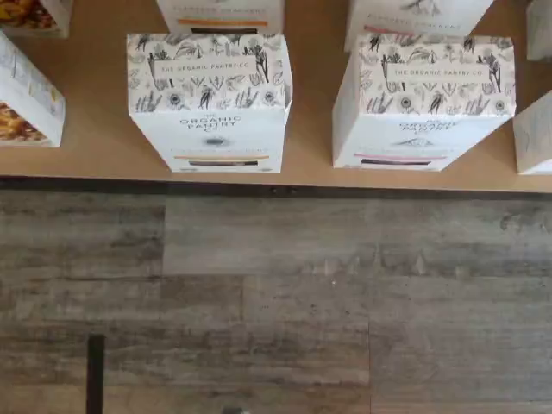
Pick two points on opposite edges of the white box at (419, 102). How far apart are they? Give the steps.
True size ≈ 16.0 cm
Edges: (338, 100), (515, 105)
Size in the image = √((515 − 338)² + (105 − 100)²) = 177 px
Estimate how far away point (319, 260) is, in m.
0.630
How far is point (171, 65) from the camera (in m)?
0.395
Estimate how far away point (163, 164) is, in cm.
57.3
